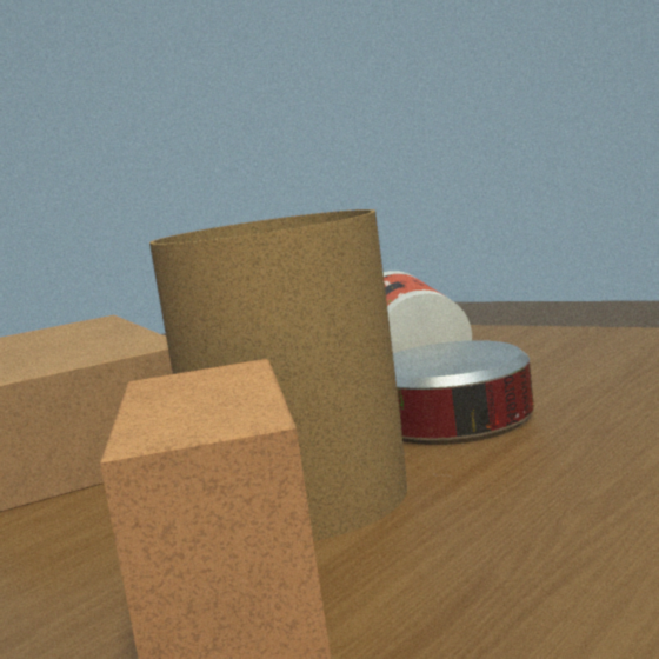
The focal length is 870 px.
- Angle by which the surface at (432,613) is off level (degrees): 0
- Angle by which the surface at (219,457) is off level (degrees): 90
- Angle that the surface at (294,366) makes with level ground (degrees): 90
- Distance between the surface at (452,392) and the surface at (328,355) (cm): 11
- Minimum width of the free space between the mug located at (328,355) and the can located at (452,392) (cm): 3
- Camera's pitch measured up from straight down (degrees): 79
